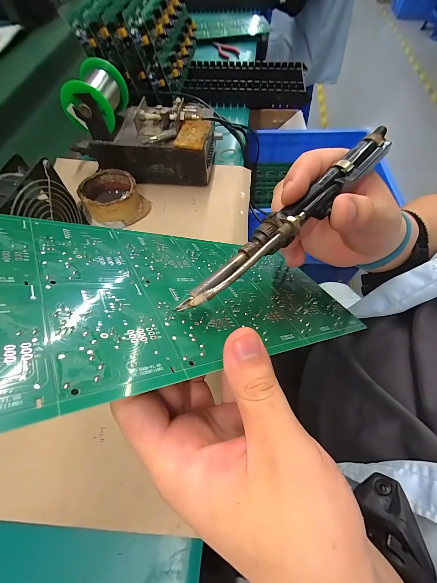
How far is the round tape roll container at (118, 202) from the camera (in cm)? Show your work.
Edge pixels: (80, 203), (151, 203)
Actual size parallel to the image plane ≈ 11.1 cm
Apparent size = 151 − 80 = 71 px
Focal length ≈ 260 px
Depth = focal length × actual size / apparent size = 260 × 11.1 / 71 = 40.6 cm
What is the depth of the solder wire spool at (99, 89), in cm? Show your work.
Edge pixels: (107, 61), (74, 123)
Actual size parallel to the image plane ≈ 10.3 cm
Apparent size = √((107 − 74)² + (123 − 61)²) = 70 px
Depth = focal length × actual size / apparent size = 260 × 10.3 / 70 = 38.3 cm
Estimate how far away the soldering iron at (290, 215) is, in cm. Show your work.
Edge pixels: (181, 310), (390, 141)
Actual size parallel to the image plane ≈ 16.9 cm
Apparent size = √((390 − 181)² + (310 − 141)²) = 269 px
Depth = focal length × actual size / apparent size = 260 × 16.9 / 269 = 16.3 cm
